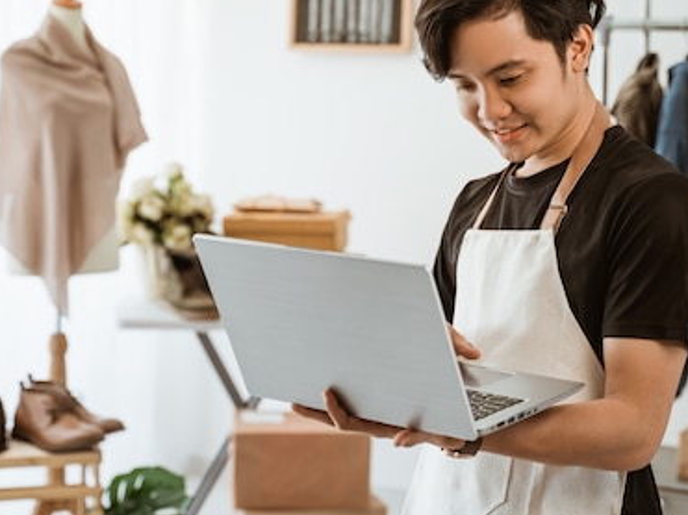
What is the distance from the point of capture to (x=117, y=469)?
437 centimetres

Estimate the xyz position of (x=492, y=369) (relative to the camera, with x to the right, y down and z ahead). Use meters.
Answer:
(0.15, 0.12, 1.35)

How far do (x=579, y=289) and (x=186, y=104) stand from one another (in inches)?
128

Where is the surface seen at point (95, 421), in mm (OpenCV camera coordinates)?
(-545, 360, 2894)

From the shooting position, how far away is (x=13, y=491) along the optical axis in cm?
284

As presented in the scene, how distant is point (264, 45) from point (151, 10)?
406mm

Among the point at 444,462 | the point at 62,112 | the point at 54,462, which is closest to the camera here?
the point at 444,462

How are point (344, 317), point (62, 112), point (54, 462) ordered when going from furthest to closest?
point (62, 112) → point (54, 462) → point (344, 317)

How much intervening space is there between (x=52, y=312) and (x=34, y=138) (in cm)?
96

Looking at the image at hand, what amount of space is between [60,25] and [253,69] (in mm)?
1159

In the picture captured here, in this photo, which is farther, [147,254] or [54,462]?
[147,254]

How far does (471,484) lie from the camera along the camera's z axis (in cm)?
142

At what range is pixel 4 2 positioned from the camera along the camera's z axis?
383 centimetres

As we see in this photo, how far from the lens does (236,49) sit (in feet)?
14.6

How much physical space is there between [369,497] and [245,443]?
0.35 m

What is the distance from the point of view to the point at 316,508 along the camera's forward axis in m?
3.24

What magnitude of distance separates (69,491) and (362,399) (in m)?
1.75

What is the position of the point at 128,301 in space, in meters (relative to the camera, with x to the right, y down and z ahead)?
(-0.59, 0.12, 3.61)

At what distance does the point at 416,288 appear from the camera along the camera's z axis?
111 centimetres

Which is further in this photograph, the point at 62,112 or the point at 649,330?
the point at 62,112

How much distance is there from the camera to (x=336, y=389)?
128cm

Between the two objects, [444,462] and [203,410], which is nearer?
[444,462]

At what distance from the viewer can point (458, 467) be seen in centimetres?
145
